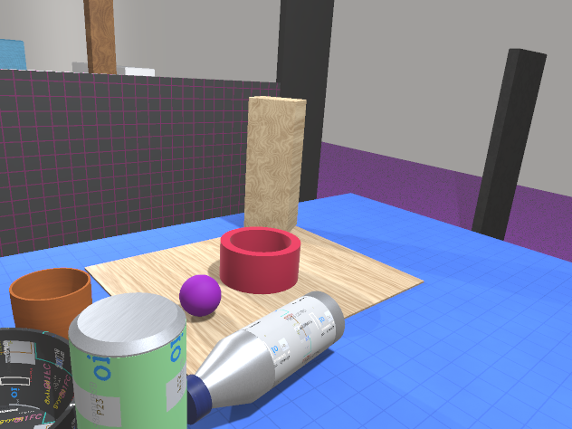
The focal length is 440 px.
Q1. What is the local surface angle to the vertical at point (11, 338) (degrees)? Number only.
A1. 3

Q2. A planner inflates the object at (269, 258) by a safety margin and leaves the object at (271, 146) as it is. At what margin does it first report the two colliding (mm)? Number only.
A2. 105

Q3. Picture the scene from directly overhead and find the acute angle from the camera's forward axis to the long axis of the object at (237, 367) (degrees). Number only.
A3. 39

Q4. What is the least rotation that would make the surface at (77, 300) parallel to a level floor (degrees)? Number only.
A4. 90

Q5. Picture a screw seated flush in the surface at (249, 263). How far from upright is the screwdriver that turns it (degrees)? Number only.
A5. 90

